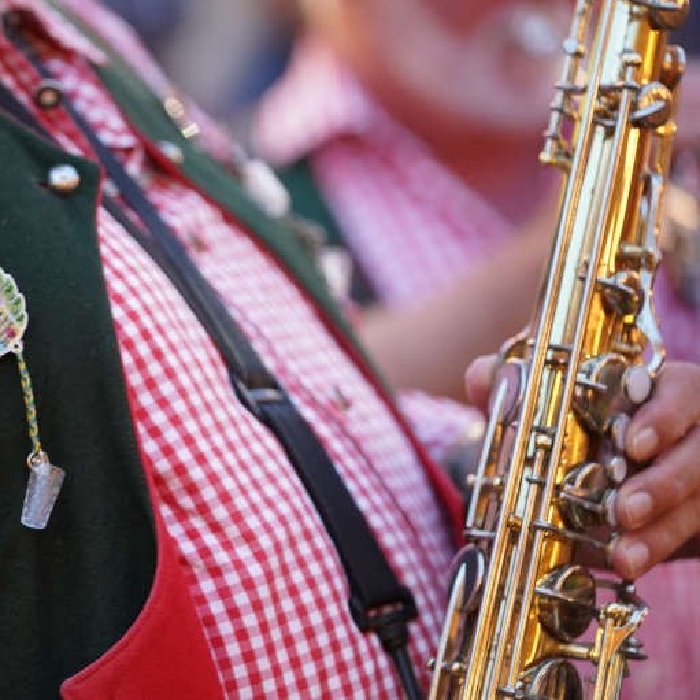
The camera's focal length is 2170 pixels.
Depth to the black instrument strap, please.
1.100 metres
Is the spot at pixel x=407, y=551 out past 1.5 metres from the camera? Answer yes or no.
no
Guess how far the green braided cord at pixel x=29, y=406 is from the lens.
0.996 metres
Please tell me the depth of the spot at pixel x=308, y=593 as seen from the camera.
1.060 metres
Estimate how far from the lens the spot at pixel x=488, y=560 is.
1.078 metres
Depth estimate for the spot at pixel x=144, y=302, please.
1.057 metres
